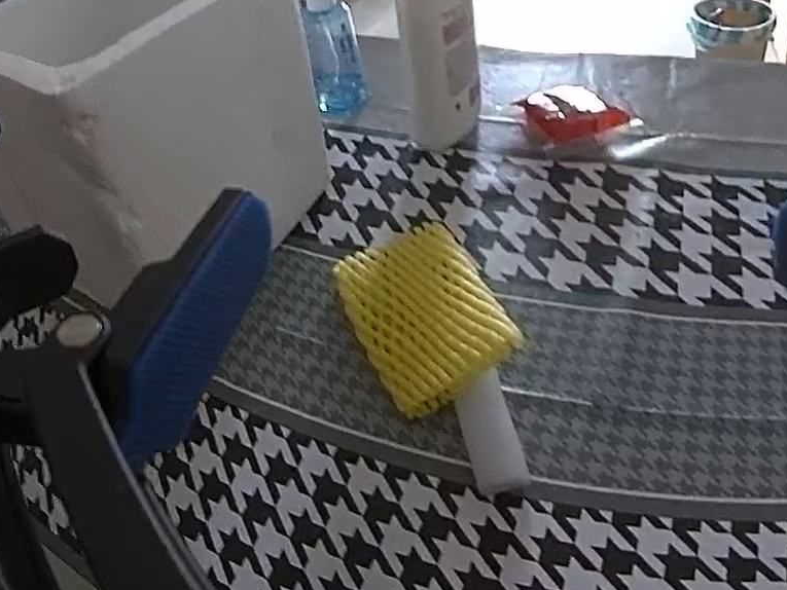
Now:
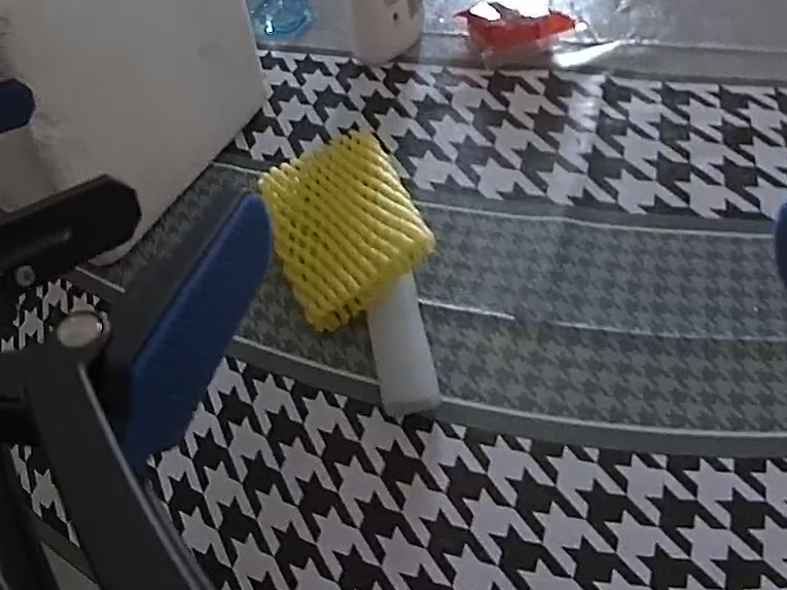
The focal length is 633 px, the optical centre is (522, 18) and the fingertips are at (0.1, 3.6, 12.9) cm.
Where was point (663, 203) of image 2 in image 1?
[718, 295]
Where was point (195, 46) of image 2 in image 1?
[266, 133]
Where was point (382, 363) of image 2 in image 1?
[472, 447]
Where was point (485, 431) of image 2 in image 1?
[570, 505]
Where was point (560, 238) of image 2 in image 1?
[627, 329]
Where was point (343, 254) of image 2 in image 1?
[430, 346]
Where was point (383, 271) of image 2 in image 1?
[473, 365]
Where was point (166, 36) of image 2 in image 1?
[242, 127]
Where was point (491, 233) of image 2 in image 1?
[563, 324]
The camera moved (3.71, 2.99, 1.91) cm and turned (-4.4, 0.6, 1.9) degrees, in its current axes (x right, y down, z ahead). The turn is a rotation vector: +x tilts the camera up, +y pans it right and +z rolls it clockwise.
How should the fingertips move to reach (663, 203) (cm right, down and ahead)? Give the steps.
Match in image 1: (718, 295)
Lens distortion: too large to triangulate
Estimated depth ≈ 29.6 cm
Right of the camera ≈ 6.9 cm
Down from the camera ≈ 9.0 cm
From the fingertips = (right, down, depth) - fingertips = (6.9, 9.0, 29.6) - (0.1, 3.6, 12.9) = (6.8, 5.4, 16.7) cm
Would closing now pinch that exact spot? no
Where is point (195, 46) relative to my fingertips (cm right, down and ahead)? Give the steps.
Match in image 1: (266, 133)
Lens distortion: too large to triangulate
Estimated depth ≈ 31.9 cm
Right of the camera ≈ -18.2 cm
Down from the camera ≈ 1.6 cm
From the fingertips = (right, down, depth) - fingertips = (-18.2, 1.6, 31.9) - (0.1, 3.6, 12.9) = (-18.3, -2.0, 19.0) cm
Would closing now pinch that exact spot? no
